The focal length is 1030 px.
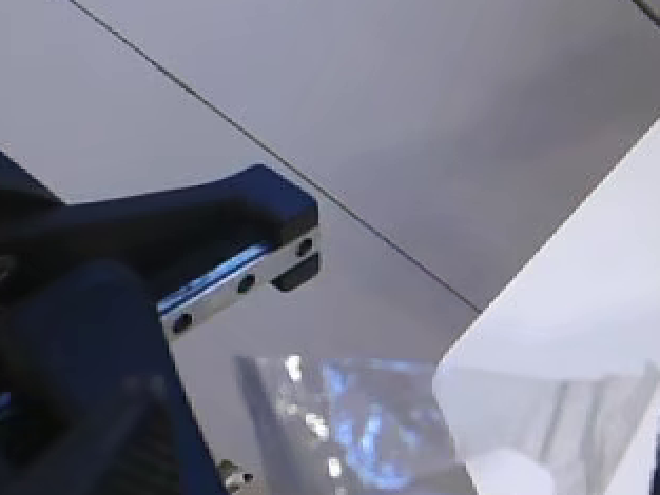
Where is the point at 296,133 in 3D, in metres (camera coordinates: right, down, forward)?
(-0.044, -0.149, 1.350)

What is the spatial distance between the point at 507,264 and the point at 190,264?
127.5cm

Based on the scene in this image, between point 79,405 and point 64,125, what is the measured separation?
3.840ft

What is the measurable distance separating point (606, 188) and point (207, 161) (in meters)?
0.641

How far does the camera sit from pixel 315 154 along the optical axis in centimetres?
136.8

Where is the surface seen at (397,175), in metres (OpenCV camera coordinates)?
(0.091, -0.097, 1.393)

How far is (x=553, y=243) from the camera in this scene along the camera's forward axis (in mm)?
856

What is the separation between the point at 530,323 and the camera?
81.3 cm

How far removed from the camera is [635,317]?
0.709 meters

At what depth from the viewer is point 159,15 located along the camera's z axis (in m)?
1.258

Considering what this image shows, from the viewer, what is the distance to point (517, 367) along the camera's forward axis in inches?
31.15

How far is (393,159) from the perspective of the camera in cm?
138.0

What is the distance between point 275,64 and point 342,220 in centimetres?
23.8

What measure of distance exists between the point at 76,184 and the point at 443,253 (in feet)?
1.643

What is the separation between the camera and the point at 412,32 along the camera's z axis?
1.294 m

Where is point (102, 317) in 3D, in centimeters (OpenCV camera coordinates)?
(-4.1, 1.3, 19.6)

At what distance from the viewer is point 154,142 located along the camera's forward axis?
1328 mm
